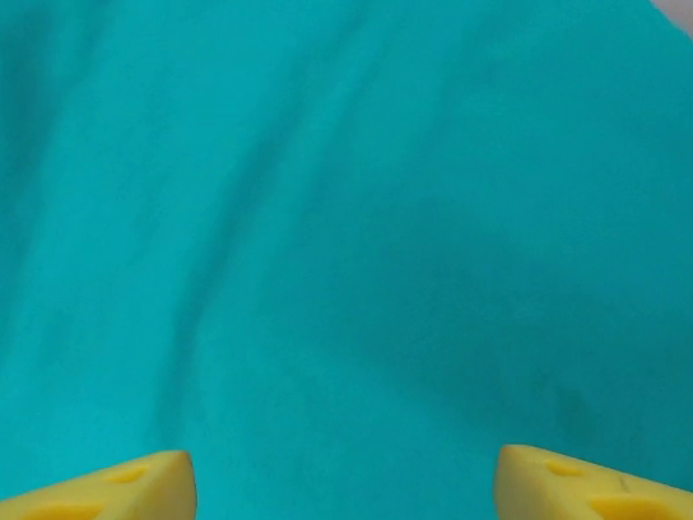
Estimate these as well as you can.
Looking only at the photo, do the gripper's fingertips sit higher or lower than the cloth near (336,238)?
Lower.
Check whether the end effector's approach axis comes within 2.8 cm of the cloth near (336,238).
Yes.
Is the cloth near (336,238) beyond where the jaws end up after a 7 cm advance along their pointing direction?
Yes.
